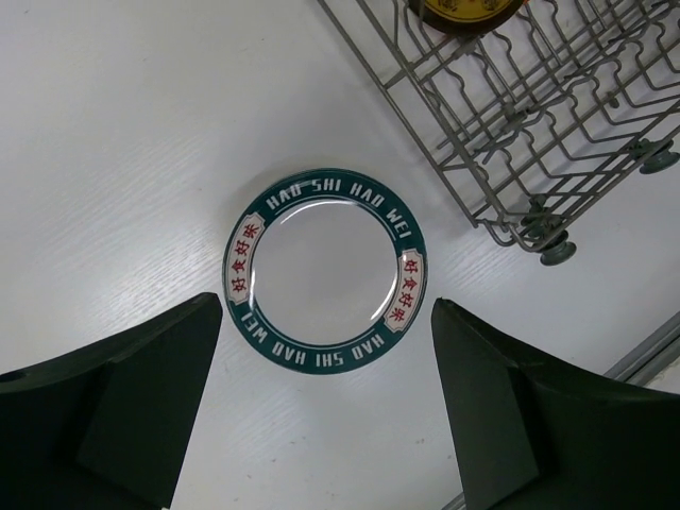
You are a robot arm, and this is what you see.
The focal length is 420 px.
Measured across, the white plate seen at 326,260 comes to 7.0 in.
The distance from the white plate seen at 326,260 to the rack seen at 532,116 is 9.6 in.
